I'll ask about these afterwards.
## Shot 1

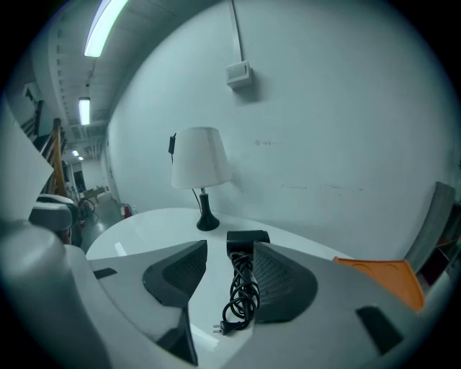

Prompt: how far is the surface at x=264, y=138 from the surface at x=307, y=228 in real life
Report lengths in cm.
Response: 37.9cm

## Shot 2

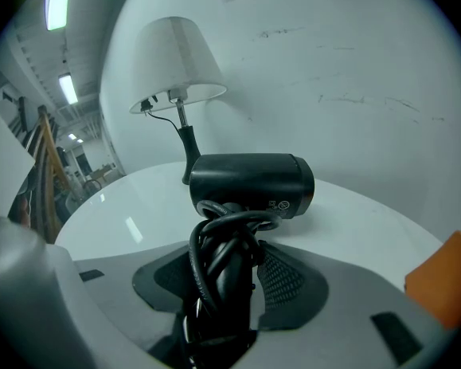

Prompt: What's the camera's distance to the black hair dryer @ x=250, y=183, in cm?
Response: 10.7cm

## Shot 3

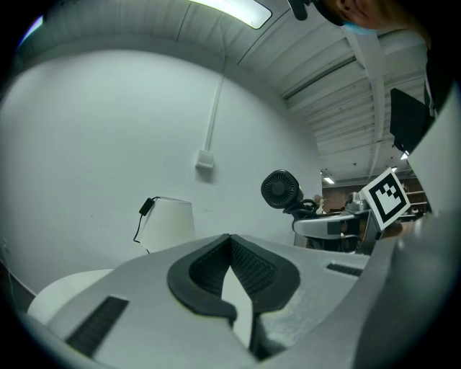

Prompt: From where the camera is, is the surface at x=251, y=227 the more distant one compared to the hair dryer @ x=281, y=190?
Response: yes

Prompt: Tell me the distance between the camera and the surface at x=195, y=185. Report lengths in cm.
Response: 54.8cm

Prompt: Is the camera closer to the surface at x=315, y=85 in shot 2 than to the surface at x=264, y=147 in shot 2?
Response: yes

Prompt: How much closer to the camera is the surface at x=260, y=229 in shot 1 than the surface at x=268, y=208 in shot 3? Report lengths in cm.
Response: 39.6cm

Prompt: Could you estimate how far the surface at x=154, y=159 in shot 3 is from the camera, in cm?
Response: 45.8cm

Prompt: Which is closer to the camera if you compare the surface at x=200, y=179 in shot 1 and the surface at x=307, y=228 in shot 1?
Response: the surface at x=200, y=179 in shot 1

